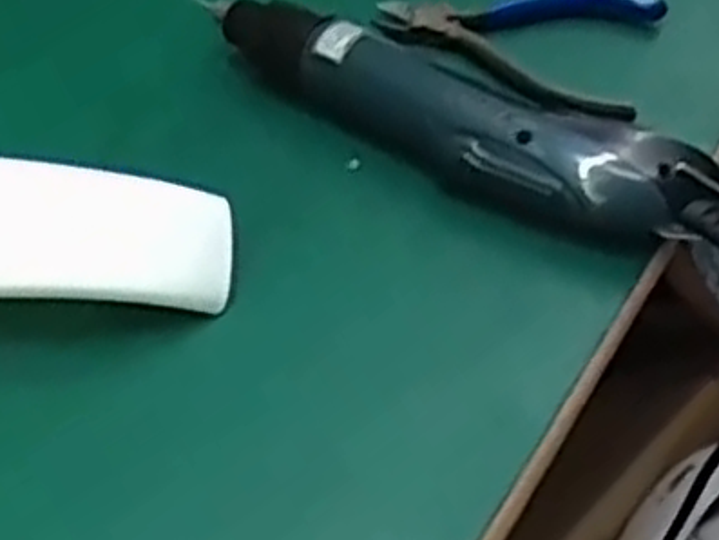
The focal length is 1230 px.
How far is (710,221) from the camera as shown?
43.1 cm

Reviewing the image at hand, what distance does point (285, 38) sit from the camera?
0.49 m

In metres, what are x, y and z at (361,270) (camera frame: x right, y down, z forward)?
(0.001, 0.000, 0.433)

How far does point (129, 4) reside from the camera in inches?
21.13

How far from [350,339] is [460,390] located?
0.04 metres

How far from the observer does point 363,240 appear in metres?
0.44

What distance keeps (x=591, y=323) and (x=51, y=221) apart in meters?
0.18

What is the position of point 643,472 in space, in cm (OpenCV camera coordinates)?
(22.6, 16.1, 96.4)

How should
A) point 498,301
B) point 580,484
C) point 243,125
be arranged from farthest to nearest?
point 580,484 > point 243,125 > point 498,301

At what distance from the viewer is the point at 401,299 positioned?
0.43 m

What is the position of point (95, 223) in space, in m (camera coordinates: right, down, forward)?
(-0.086, -0.015, 0.408)

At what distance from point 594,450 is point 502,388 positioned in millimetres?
586

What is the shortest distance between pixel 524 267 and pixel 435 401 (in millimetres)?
65

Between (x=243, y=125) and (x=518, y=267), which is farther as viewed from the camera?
(x=243, y=125)

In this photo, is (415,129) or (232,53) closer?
(415,129)

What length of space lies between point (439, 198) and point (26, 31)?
198 mm

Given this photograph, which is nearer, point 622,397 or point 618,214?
point 618,214

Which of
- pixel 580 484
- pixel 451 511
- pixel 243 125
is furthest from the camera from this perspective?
pixel 580 484

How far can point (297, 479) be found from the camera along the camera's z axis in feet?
1.27

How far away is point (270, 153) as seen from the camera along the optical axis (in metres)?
0.47

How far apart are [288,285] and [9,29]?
0.634ft

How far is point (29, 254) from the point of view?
1.310 feet

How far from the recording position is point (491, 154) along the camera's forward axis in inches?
17.50
